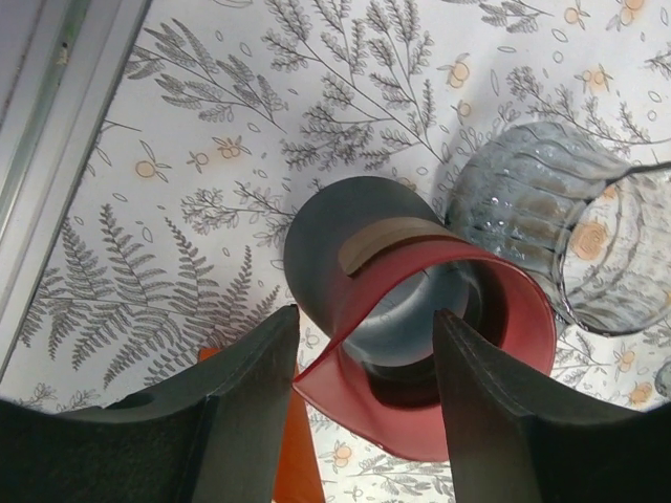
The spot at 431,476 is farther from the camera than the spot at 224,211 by 2.8 inches.
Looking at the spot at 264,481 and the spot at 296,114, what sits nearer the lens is the spot at 264,481.
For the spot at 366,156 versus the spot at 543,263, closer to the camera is the spot at 543,263.
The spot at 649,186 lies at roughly 7.9 inches from the camera.
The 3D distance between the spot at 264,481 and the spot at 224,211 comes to 6.5 inches.
